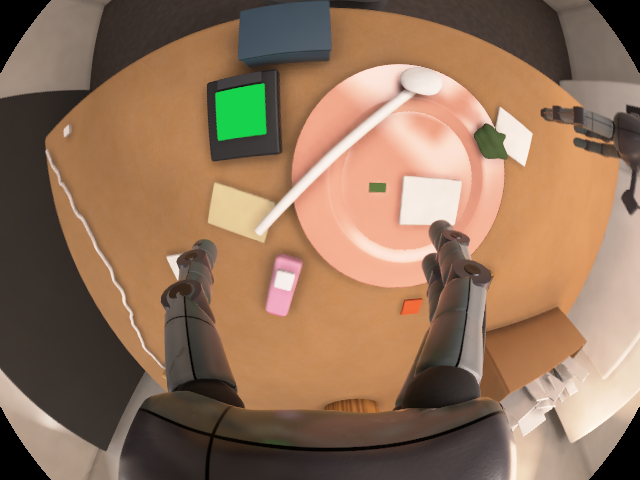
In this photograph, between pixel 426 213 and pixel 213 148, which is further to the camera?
pixel 426 213

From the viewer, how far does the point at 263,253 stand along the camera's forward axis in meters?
0.441

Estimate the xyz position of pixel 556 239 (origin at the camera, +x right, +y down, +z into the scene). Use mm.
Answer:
(773, -2, 405)

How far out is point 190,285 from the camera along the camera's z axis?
0.261ft

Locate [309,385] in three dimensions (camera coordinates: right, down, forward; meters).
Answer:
(-0.040, 0.547, 0.691)

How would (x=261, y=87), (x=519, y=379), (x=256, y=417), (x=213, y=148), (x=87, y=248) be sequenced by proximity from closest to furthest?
(x=256, y=417), (x=261, y=87), (x=213, y=148), (x=519, y=379), (x=87, y=248)

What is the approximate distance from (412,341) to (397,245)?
1.153ft

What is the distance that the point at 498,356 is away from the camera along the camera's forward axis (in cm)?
46.1

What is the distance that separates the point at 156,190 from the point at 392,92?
509 mm

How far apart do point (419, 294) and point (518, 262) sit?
342 millimetres

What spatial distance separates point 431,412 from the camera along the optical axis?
2.7 cm

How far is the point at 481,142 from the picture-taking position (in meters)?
0.295

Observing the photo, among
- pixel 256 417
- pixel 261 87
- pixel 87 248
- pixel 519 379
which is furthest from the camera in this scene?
pixel 87 248

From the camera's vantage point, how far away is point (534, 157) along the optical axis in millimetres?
314

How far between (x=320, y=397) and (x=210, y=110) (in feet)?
3.306

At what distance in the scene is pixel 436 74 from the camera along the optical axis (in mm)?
238

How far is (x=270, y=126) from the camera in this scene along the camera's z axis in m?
0.311

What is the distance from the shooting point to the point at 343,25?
24.3 centimetres

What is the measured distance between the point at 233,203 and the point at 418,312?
1.682 ft

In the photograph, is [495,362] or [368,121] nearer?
[368,121]

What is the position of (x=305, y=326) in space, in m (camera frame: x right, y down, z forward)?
(-0.038, 0.225, 0.534)

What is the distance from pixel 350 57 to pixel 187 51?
12.47 inches

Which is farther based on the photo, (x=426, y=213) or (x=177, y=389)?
(x=426, y=213)
